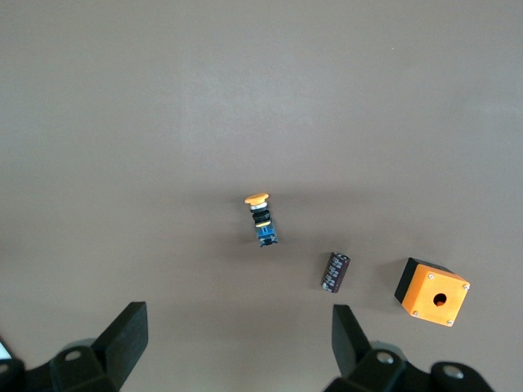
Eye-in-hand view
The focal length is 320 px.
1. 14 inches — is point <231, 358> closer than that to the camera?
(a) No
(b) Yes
(a)
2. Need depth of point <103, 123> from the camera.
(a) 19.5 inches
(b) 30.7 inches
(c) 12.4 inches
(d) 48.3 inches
(a)
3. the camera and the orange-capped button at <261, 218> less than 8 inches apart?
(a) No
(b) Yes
(a)
